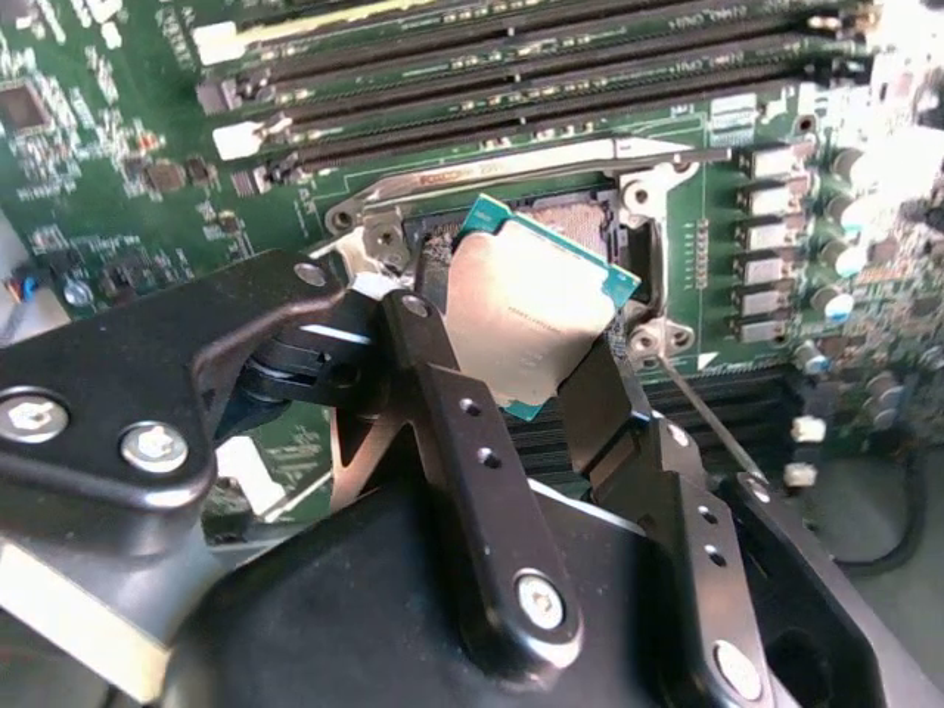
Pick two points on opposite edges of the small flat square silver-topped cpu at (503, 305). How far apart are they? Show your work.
Actual size ≈ 4.1 cm
Endpoints: (449, 275), (587, 352)
Size in the image = sqrt((587 - 449)^2 + (352 - 275)^2) = 158 px
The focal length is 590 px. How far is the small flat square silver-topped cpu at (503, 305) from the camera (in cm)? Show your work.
Depth = focal length * actual size / size in the image = 590 * 4.1 / 158 = 15.3 cm
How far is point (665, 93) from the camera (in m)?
0.143
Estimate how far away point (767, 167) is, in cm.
14.9
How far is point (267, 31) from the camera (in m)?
0.131
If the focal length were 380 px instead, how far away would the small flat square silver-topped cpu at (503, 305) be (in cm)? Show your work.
Depth = focal length * actual size / size in the image = 380 * 4.1 / 158 = 9.9 cm
